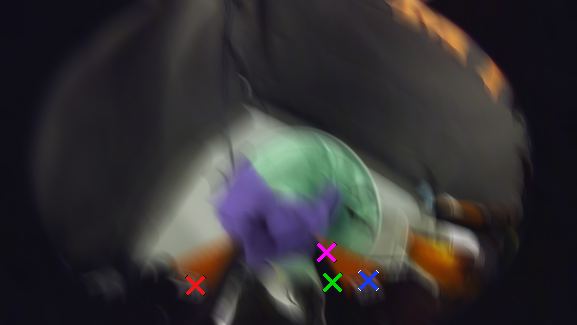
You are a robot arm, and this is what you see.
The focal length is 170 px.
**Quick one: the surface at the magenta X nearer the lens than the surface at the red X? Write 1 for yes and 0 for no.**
0

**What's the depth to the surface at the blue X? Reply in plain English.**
It's about 0.063m away.

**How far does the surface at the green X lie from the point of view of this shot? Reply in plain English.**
Roughly 0.076m from the viewpoint.

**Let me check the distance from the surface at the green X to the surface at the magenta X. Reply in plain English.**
I'd say 0.039m.

